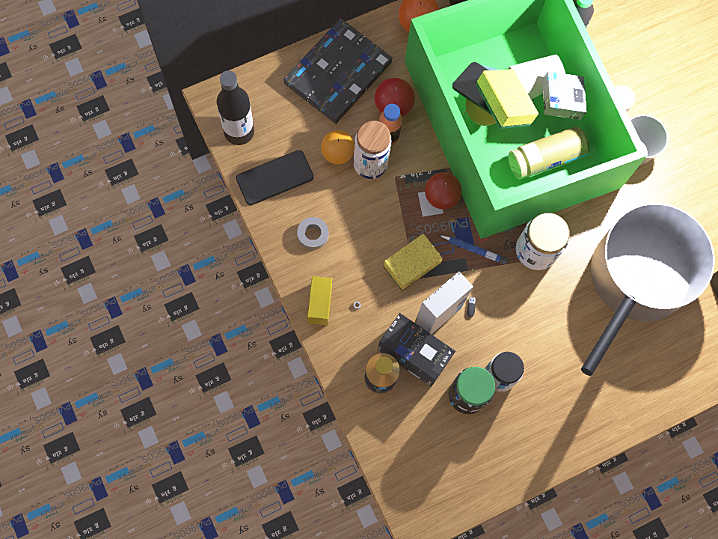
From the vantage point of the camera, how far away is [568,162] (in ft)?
6.46

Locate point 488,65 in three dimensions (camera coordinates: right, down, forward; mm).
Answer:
(261, -412, 2053)

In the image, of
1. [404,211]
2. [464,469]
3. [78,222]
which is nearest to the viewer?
[464,469]

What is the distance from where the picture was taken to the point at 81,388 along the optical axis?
100.22 inches

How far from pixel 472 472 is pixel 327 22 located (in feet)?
3.63

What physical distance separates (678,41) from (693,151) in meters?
0.24

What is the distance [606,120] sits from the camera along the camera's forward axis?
6.291 feet

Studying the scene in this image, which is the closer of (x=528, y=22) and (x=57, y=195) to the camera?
(x=528, y=22)

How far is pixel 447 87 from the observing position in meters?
1.85

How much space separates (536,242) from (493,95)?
277mm

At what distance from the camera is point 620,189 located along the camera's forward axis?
1994 millimetres

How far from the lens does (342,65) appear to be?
2.02 m

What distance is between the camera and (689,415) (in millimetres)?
1879

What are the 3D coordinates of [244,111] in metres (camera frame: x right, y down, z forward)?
(-0.211, -0.290, 1.862)

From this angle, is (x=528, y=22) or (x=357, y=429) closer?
(x=357, y=429)

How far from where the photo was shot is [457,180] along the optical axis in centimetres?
193.1

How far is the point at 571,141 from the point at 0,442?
155.9 centimetres

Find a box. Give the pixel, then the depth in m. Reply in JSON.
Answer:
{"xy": [337, 70], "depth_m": 2.015}
